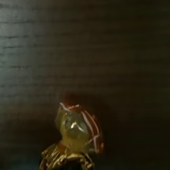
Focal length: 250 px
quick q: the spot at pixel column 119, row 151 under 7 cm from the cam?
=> no
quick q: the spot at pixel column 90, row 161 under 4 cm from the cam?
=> no
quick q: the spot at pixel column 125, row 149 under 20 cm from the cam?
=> yes
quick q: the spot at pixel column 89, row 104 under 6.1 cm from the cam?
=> no
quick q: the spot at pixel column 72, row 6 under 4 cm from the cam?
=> no
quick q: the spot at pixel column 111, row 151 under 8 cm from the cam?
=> no
